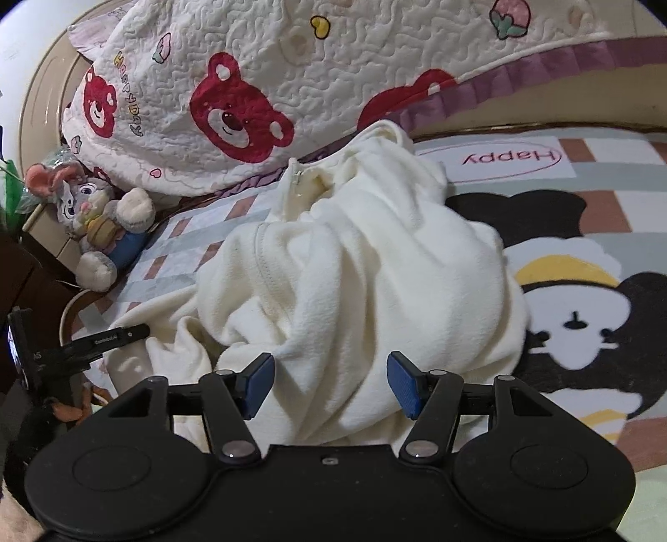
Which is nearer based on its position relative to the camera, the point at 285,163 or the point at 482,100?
the point at 482,100

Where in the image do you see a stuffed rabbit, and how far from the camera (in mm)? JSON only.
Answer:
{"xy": [100, 225], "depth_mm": 655}

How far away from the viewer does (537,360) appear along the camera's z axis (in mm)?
211

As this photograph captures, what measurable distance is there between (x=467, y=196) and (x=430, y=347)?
0.887 feet

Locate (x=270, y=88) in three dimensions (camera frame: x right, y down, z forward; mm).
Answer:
(-107, -358, 460)

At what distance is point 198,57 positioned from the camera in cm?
42.6

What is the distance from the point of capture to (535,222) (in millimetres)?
282

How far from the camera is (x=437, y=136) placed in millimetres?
452

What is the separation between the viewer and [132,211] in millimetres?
699

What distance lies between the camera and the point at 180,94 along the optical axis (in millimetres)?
505

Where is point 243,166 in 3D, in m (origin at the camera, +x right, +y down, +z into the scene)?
(-0.200, -0.282, 0.647)

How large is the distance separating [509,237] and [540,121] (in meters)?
0.265

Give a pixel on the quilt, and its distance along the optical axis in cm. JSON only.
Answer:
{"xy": [292, 75], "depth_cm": 43.1}

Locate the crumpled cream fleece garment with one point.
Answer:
(359,267)

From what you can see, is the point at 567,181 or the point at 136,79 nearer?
the point at 567,181

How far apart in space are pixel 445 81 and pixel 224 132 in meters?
0.451

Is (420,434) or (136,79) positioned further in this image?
(136,79)

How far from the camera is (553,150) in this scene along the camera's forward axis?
32.3 centimetres

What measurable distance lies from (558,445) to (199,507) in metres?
0.073

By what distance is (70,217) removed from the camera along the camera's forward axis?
2.111ft
